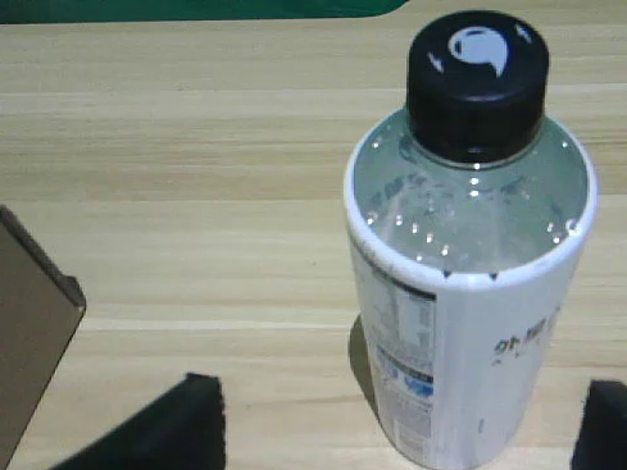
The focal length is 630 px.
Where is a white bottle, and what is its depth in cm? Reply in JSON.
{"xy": [468, 275], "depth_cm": 14.4}
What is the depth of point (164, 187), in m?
0.36
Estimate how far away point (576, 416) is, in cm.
28.1
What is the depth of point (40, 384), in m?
0.29
